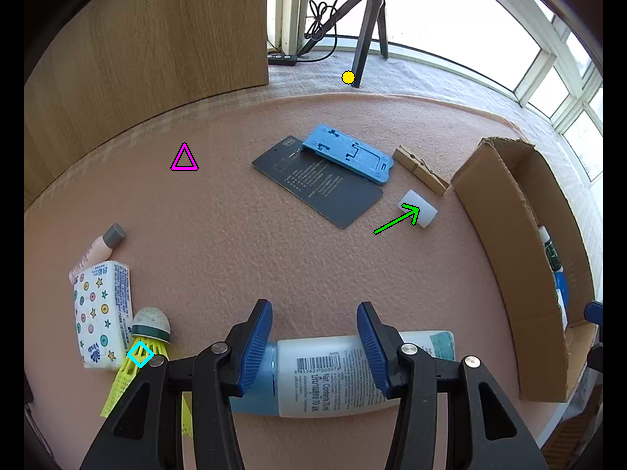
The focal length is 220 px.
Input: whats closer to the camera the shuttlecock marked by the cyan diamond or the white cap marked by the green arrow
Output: The shuttlecock
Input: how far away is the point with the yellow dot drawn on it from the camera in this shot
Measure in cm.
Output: ~24.8 cm
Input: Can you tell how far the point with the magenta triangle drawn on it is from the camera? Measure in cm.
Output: ~16.9 cm
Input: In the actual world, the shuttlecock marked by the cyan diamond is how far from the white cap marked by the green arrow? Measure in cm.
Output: ~21.0 cm
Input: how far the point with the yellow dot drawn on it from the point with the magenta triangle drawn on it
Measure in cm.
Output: ~24.4 cm
